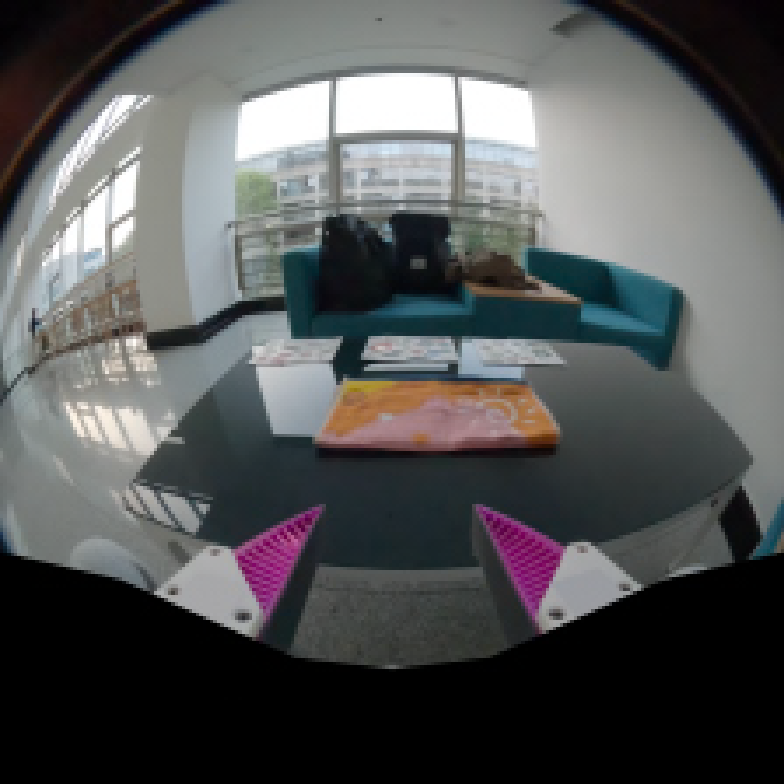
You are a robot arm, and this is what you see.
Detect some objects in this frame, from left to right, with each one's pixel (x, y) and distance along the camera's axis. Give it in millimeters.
1. black backpack: [355, 260], 1030 mm
2. folded orange towel: [365, 414], 448 mm
3. black backpack: [421, 239], 1348 mm
4. teal sofa: [460, 313], 1072 mm
5. brown bag: [484, 267], 1085 mm
6. teal sofa: [621, 306], 1341 mm

